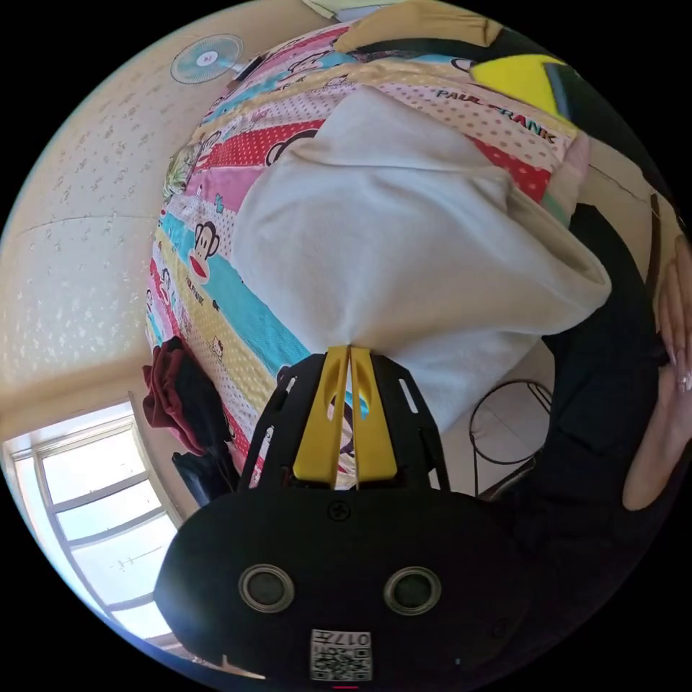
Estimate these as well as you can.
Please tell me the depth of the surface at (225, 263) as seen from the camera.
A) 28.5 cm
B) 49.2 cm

A

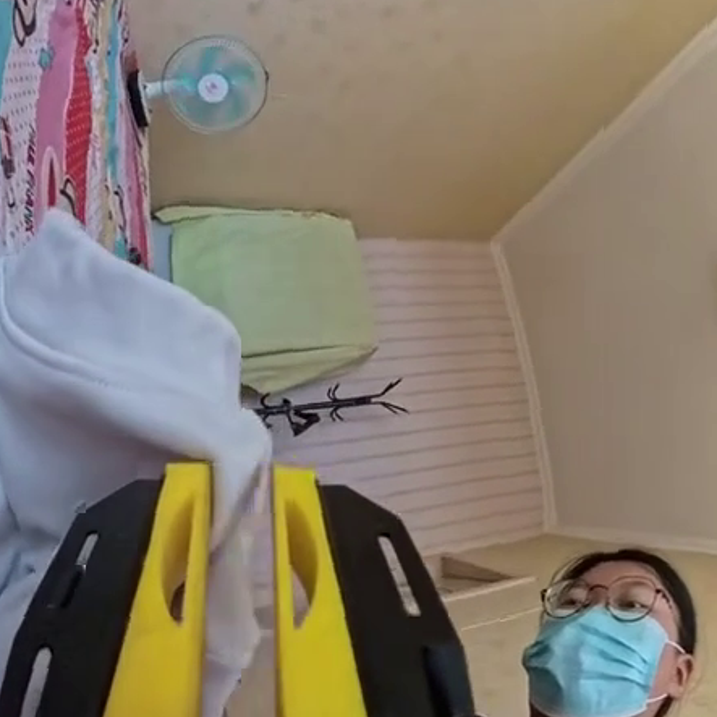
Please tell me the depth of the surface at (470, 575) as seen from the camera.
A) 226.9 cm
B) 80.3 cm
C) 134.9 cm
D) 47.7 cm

A

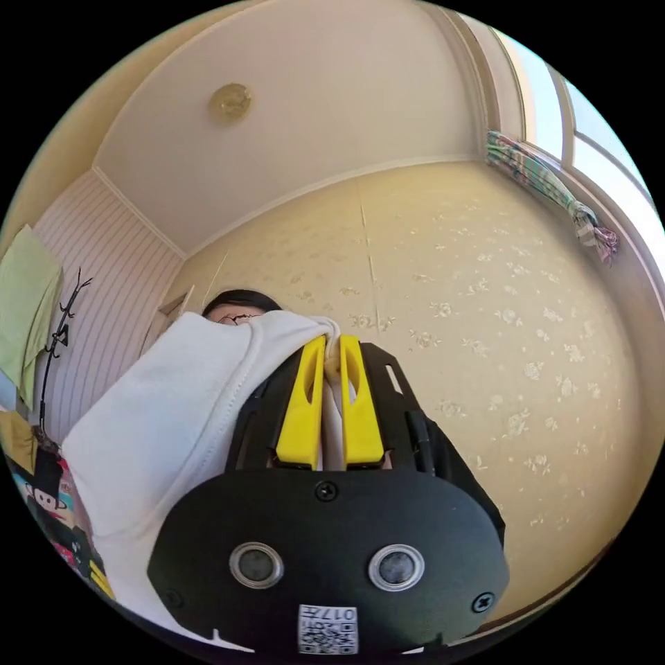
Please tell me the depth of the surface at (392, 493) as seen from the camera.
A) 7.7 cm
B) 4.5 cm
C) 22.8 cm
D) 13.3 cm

B

